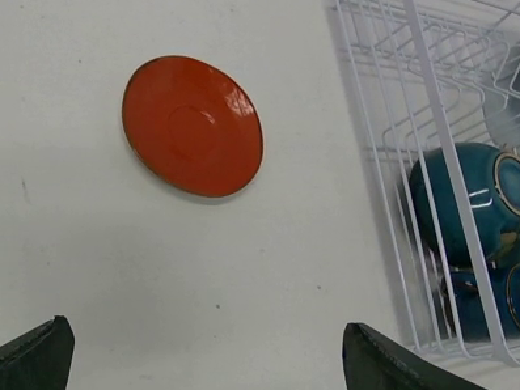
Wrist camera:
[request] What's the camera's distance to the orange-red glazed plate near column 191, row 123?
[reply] Around 413mm.
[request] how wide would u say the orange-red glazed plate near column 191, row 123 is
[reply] Around 121mm.
